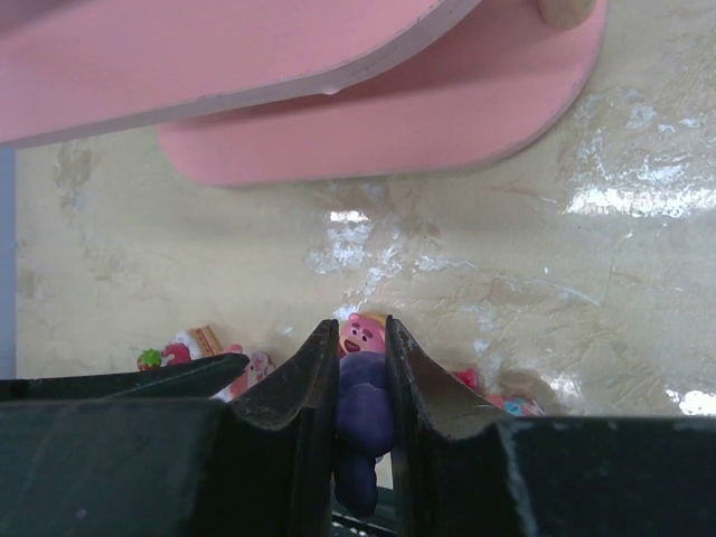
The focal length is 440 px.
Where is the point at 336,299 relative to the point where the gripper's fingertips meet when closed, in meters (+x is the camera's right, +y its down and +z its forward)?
(-0.025, 0.002, 0.225)

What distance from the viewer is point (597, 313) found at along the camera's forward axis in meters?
0.28

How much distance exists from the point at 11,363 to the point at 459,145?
0.70m

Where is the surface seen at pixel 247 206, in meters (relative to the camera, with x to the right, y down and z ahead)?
(-0.113, -0.065, 0.417)

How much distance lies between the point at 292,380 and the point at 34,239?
2.214ft

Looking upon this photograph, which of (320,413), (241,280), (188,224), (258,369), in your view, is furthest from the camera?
(188,224)

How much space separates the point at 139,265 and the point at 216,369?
0.37 metres

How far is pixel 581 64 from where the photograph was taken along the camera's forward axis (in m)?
0.26

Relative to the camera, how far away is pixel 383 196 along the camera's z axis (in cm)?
35.2

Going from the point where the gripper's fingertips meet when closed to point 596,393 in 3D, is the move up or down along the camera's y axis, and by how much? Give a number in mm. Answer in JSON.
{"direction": "down", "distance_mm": 59}

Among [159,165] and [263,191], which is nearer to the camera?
[263,191]

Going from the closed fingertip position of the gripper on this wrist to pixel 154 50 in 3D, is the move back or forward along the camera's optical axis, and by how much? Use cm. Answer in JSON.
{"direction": "forward", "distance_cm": 3.8}

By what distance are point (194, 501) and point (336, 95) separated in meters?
0.34

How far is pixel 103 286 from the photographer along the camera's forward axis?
525 millimetres

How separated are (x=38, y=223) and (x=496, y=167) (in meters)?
0.60

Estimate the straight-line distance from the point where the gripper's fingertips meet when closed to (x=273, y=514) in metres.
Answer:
0.10

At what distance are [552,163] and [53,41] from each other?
29.7 cm

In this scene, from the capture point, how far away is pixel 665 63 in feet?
0.86

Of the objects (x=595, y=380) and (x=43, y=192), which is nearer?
(x=595, y=380)

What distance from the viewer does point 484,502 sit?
0.112 ft

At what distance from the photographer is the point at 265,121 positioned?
0.37 metres

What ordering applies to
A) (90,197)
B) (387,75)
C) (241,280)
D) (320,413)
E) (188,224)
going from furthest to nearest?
(90,197) > (188,224) > (241,280) > (387,75) > (320,413)

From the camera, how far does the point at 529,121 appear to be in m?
0.27

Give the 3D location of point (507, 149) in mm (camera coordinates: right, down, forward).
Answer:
(90, -81, 282)

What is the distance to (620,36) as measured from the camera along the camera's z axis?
274 mm

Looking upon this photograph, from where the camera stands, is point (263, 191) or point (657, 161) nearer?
point (657, 161)

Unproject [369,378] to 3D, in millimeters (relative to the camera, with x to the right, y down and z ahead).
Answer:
(1, 28, 121)
